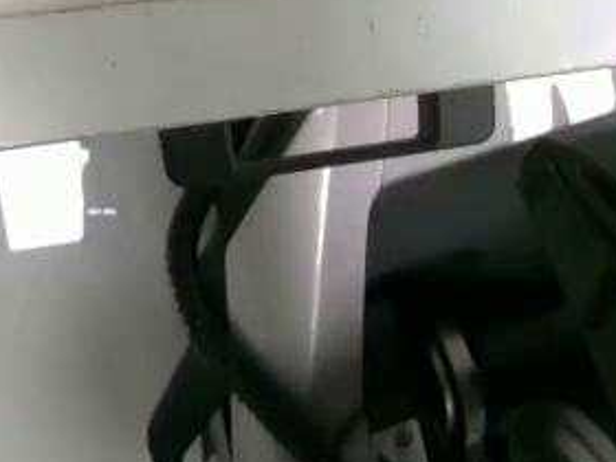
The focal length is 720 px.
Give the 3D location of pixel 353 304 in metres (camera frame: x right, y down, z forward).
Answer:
(0.024, 0.042, 0.417)

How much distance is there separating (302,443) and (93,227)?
0.252 m

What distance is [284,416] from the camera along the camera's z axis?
42.0cm

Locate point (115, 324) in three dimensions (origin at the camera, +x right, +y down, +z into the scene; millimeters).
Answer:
(-156, 76, 570)

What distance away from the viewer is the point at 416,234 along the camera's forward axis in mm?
454

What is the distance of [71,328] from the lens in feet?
1.832

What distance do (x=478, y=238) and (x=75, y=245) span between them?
0.990 feet

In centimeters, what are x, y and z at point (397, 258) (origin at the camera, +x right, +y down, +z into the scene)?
(5.3, 1.7, 45.2)

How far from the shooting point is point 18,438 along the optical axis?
568 mm

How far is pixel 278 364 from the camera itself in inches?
16.55

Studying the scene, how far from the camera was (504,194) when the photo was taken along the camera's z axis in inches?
18.39

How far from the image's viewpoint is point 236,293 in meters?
0.422

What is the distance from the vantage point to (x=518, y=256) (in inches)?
19.10

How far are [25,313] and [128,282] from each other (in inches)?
3.39

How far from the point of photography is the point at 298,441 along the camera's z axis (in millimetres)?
418
